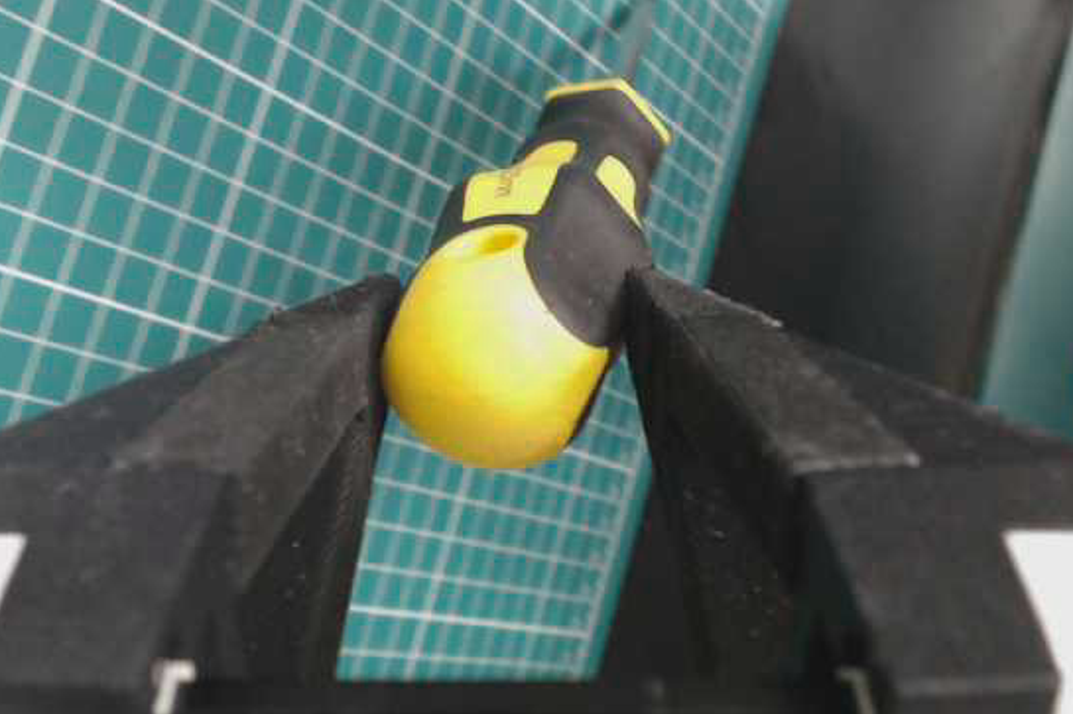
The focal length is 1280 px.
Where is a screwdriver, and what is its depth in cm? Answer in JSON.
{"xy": [536, 268], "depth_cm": 14.0}
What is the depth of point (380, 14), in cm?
26.8
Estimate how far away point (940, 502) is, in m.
0.08
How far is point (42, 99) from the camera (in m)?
0.21
